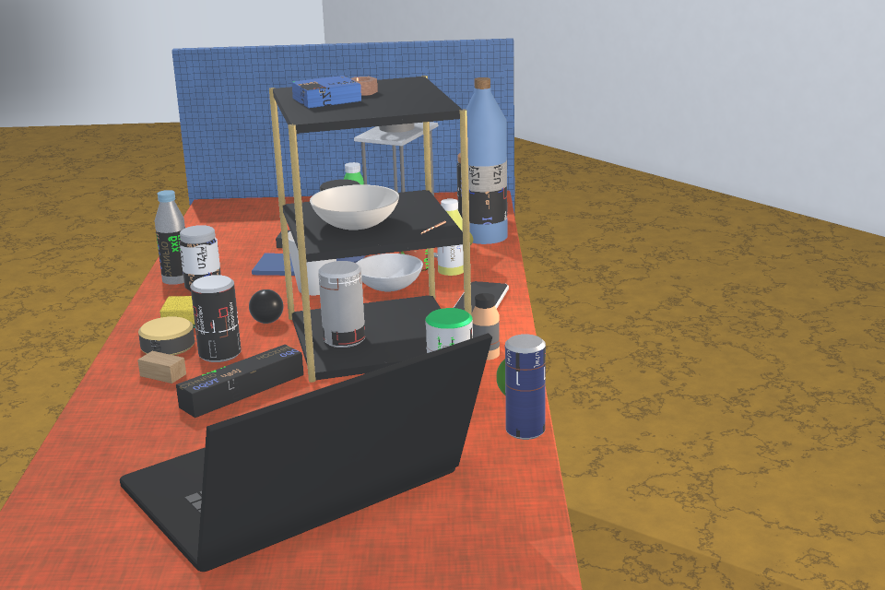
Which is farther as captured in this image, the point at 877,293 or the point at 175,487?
the point at 877,293

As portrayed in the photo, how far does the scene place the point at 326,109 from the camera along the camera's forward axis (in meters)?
1.698

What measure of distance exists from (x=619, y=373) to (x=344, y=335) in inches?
70.83

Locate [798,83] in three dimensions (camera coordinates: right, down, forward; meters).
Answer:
(1.382, -0.821, 4.610)

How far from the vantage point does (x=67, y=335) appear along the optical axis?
152.28 inches

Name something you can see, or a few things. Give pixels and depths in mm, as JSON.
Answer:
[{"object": "box", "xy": [326, 91], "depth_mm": 1709}, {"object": "bottle", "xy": [487, 322], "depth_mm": 1790}]

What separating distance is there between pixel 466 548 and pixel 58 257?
355.2 cm

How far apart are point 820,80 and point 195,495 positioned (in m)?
3.693

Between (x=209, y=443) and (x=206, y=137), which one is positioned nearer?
(x=209, y=443)

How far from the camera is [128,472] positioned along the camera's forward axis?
5.039 feet

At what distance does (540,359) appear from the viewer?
154.3cm

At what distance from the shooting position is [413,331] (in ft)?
6.204

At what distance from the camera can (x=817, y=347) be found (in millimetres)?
3618

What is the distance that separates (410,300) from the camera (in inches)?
79.03

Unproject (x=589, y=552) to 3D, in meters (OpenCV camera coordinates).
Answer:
(0.330, 0.578, 2.665)

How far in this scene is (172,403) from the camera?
1.712 metres

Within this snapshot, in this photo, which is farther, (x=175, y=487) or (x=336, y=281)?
(x=336, y=281)

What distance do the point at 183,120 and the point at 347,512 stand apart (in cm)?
135.9
